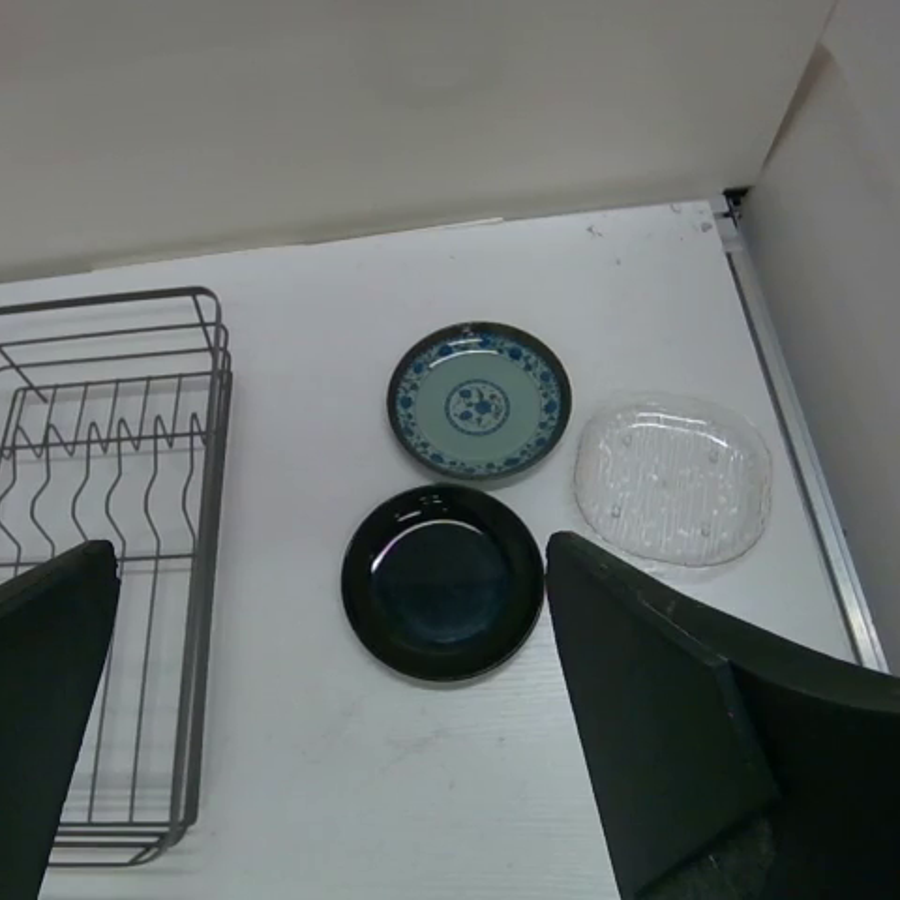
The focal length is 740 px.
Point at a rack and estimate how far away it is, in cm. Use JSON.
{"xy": [66, 420], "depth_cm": 68.5}
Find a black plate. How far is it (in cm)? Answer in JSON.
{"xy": [441, 582], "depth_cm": 55.6}
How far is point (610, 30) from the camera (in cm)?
56.1
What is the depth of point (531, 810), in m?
0.489
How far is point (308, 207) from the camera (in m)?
0.711
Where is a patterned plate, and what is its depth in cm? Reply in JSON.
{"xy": [479, 398], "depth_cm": 62.7}
